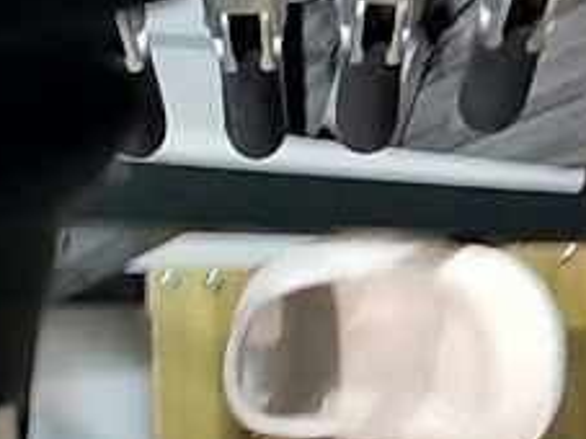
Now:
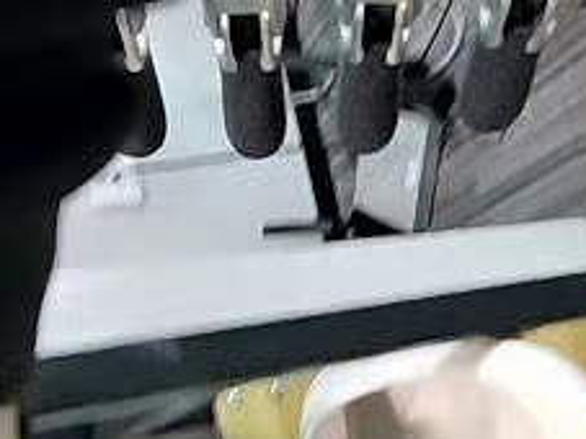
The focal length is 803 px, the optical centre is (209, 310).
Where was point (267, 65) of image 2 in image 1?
on the gripper
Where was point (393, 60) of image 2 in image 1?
on the gripper
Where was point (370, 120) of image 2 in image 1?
on the gripper
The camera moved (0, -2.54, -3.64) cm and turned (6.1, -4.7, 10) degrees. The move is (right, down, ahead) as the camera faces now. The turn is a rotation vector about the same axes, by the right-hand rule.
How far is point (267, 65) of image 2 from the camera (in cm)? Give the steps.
Match in image 1: it moves with the camera, so can't triangulate
Depth ≈ 15.8 cm
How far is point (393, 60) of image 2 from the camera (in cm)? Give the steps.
Match in image 1: it moves with the camera, so can't triangulate
Depth ≈ 17.1 cm
